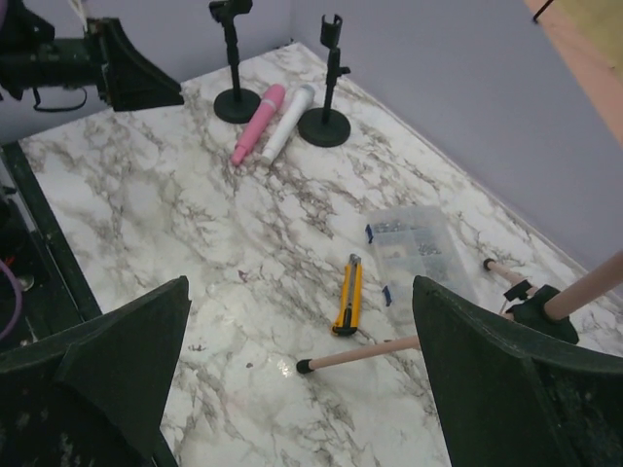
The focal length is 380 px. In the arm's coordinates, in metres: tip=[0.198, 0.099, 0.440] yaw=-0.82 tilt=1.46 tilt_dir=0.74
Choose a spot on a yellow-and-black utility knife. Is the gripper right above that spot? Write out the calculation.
Yellow-and-black utility knife: at (345, 326)
Spot straight below the gripper: (288, 431)
Gap right in the picture ≈ 0.082 m
Gap up in the picture ≈ 0.142 m
Picture right, in the arm's axes = (cos(yaw), sin(yaw)) = (cos(-0.82), sin(-0.82)) = (0.682, -0.731)
Picture up, in the arm's axes = (-sin(yaw), cos(yaw)) = (0.731, 0.682)
Move = gap right × picture right + gap up × picture up = 0.082 × (0.682, -0.731) + 0.142 × (0.731, 0.682) = (0.160, 0.037) m
Target = tip + move = (0.198, 0.099) + (0.160, 0.037) = (0.358, 0.136) m
Distance to move = √(0.160² + 0.037²) = 0.164 m
Lined up (within 0.02 m)? 0.164 ≥ 0.02, so no
